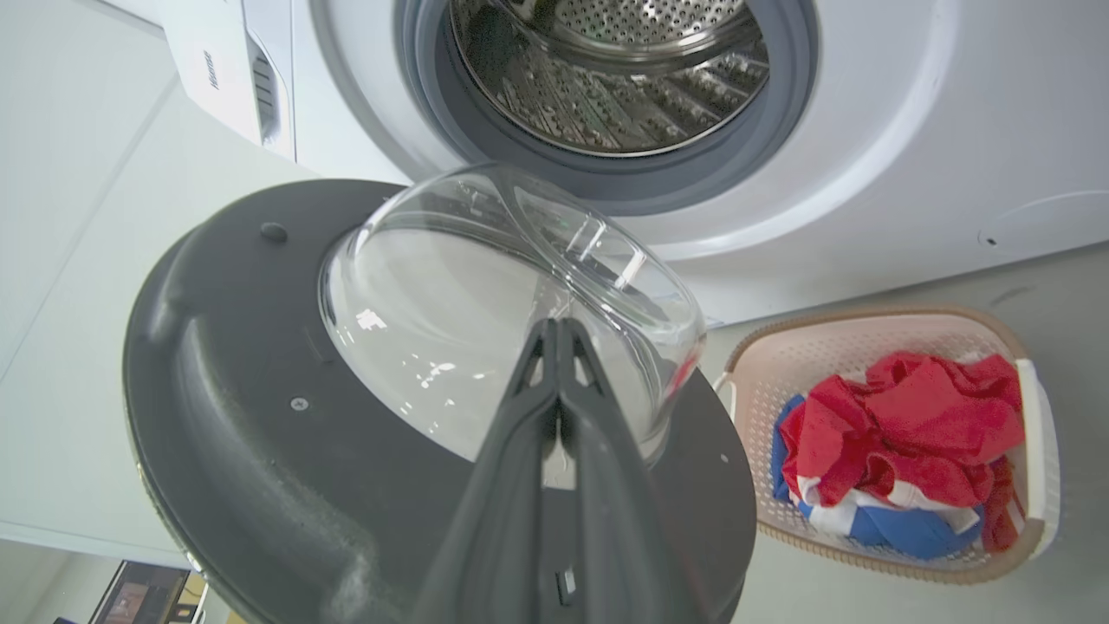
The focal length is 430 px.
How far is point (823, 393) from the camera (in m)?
0.498
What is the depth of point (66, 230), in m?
0.853
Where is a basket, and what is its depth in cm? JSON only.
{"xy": [802, 349], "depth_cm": 53.6}
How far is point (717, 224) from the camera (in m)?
0.487
